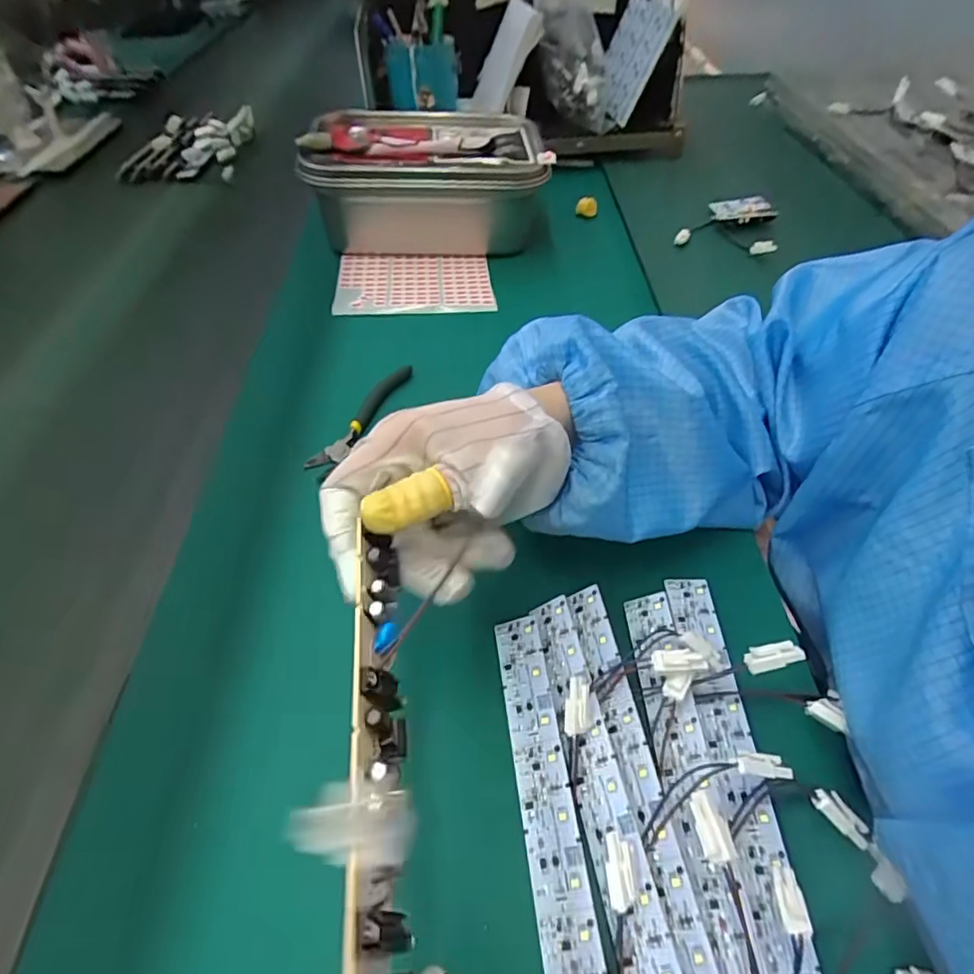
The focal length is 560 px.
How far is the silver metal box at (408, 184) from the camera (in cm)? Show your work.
Edges: (296, 167), (552, 172)
Real size ≈ 26.8 cm
Size in the image = √((552 - 296)² + (172 - 167)²) = 256 px
Depth = focal length · real size / size in the image = 560 · 26.8 / 256 = 58.6 cm
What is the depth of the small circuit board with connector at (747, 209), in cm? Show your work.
Edges: (710, 217), (774, 208)
Real size ≈ 7.0 cm
Size in the image = √((774 - 710)² + (217 - 208)²) = 65 px
Depth = focal length · real size / size in the image = 560 · 7.0 / 65 = 60.3 cm
